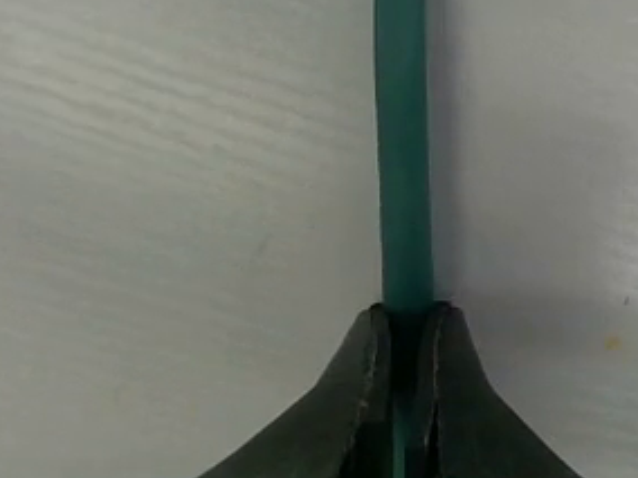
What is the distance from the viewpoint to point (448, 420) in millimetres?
93

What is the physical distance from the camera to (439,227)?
0.144 metres

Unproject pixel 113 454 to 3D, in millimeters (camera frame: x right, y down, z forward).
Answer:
(-39, 41, 178)

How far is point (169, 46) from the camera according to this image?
0.141 m

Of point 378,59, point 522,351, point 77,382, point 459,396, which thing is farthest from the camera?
point 77,382

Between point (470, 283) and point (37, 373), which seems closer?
point (470, 283)

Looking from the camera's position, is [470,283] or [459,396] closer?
[459,396]

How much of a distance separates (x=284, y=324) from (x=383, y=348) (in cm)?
3.9

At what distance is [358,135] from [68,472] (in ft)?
0.303

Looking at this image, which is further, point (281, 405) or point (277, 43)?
point (281, 405)

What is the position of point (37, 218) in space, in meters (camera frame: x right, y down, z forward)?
(-0.047, -0.004, 0.159)

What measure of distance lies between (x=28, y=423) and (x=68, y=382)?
14 millimetres

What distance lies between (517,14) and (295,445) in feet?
0.237

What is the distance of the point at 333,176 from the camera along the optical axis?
144 millimetres

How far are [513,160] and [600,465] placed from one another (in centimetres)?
6.1

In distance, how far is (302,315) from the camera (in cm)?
15.6

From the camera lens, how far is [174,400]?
170 mm

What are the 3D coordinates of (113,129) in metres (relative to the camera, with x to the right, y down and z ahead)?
(-0.033, -0.018, 0.149)

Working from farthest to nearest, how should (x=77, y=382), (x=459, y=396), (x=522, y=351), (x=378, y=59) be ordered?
(x=77, y=382) → (x=522, y=351) → (x=378, y=59) → (x=459, y=396)

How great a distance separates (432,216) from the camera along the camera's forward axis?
0.470 feet

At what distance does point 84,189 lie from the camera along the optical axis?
155 mm

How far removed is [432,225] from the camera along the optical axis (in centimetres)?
14.4

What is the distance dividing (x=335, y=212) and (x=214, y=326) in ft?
0.105
